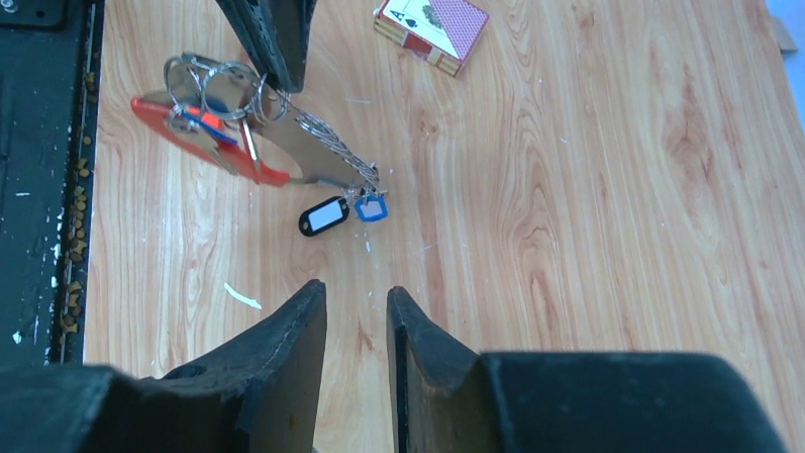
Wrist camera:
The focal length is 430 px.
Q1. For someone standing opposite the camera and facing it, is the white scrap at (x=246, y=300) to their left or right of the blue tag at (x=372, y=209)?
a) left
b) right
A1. b

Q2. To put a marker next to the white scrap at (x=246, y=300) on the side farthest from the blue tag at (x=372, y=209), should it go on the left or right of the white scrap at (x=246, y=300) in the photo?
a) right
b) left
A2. b

